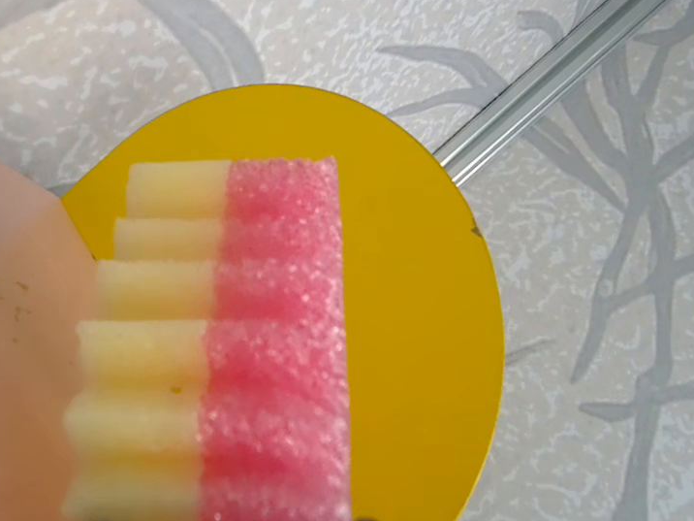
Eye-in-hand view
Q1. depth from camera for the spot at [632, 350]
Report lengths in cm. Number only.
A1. 62.1

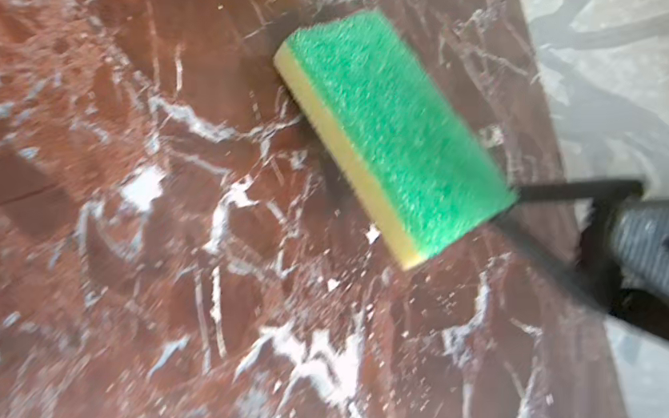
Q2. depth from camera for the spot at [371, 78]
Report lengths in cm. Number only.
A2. 27.9

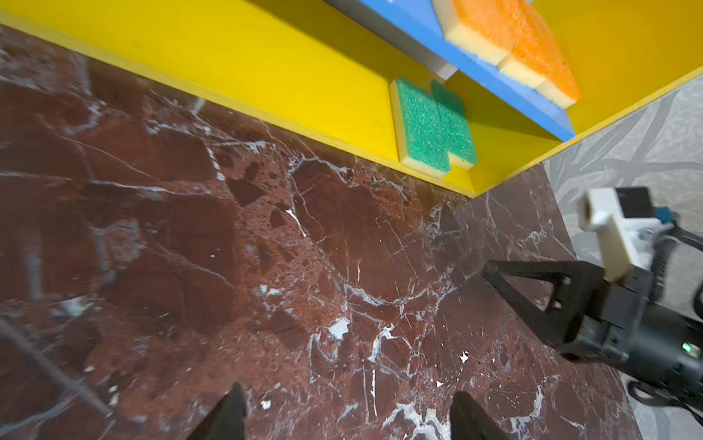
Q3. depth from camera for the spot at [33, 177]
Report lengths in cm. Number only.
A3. 18.4

